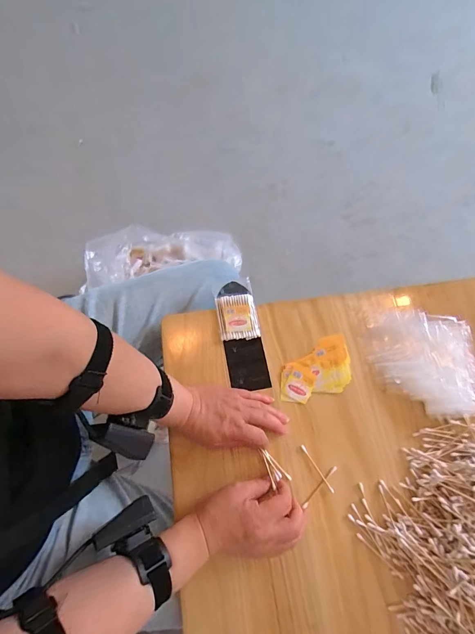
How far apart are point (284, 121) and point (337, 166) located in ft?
0.905

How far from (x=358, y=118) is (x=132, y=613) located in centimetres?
153.1

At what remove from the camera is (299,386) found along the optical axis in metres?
0.490

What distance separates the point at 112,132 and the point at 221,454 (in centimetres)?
118.5

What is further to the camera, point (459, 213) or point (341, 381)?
point (459, 213)

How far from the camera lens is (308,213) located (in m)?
1.172

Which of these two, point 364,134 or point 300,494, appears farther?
point 364,134

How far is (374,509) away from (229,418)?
23.8 cm

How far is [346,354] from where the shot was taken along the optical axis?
19.82 inches

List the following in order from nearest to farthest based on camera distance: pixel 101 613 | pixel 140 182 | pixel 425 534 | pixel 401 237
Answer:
pixel 101 613 → pixel 425 534 → pixel 401 237 → pixel 140 182

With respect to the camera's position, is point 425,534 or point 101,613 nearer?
point 101,613

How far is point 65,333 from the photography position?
0.825 ft

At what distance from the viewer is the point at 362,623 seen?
405 mm

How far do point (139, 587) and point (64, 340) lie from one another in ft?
0.887

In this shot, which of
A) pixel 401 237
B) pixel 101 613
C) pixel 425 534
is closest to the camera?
pixel 101 613

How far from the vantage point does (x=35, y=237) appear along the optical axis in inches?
48.91

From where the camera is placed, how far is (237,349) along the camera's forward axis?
510mm

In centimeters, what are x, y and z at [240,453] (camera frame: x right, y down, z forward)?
(0.4, 19.5, 46.3)

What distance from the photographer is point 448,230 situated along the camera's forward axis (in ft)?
3.685

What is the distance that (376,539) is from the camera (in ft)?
1.421

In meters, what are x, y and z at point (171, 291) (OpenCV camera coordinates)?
(-0.111, -0.044, 0.551)

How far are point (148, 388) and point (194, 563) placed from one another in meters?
0.213

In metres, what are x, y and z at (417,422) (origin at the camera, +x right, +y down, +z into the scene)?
(0.264, 0.155, 0.477)
